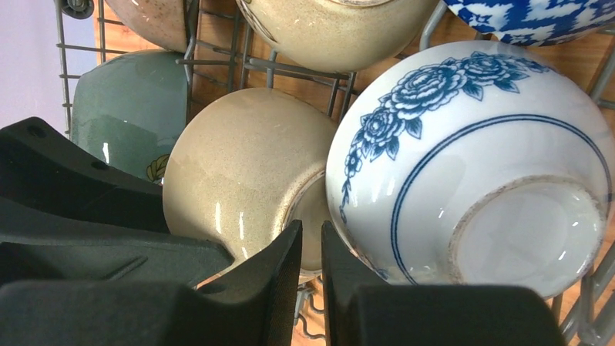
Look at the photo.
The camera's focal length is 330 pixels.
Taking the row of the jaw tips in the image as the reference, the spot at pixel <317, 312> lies below it.
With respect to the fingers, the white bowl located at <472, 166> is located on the right.
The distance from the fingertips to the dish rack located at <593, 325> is 10 centimetres.
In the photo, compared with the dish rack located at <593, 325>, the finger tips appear higher.
